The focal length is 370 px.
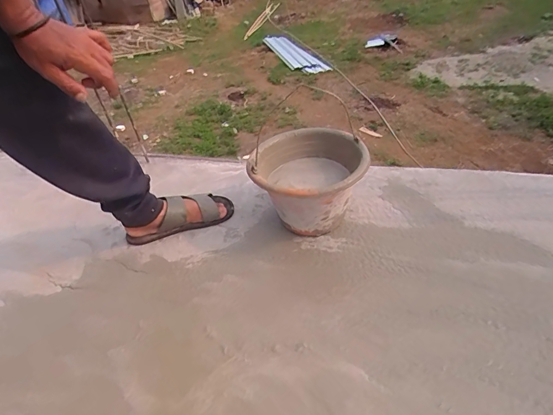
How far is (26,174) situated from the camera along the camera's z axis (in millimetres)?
1213

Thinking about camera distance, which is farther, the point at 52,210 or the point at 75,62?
the point at 52,210

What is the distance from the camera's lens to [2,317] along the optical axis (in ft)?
2.500

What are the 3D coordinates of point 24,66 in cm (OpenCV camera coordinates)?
(-36.3, -20.4, 54.1)

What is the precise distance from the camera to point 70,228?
0.945 meters

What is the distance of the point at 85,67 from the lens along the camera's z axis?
0.503 m

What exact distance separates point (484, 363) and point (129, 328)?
617 millimetres

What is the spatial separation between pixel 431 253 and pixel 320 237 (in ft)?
0.771

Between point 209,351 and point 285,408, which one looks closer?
point 285,408

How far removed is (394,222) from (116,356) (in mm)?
625

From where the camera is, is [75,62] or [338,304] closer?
[75,62]

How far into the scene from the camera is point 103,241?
90.2 cm

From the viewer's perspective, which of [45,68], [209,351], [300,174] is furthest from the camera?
[300,174]

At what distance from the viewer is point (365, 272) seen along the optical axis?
734 millimetres

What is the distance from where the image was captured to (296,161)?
891 mm

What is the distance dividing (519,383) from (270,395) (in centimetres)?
37.5

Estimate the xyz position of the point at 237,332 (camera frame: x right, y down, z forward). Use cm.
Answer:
(-6.9, 22.4, 65.8)

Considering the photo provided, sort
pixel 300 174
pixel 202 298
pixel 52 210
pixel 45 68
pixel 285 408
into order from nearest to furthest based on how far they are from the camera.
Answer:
1. pixel 45 68
2. pixel 285 408
3. pixel 202 298
4. pixel 300 174
5. pixel 52 210

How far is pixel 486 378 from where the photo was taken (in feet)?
1.798

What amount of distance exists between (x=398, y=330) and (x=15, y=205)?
107.5 centimetres

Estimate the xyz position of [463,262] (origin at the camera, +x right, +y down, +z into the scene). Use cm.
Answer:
(37.4, 11.0, 72.3)

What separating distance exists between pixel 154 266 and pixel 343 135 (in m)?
0.515

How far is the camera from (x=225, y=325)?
2.215ft
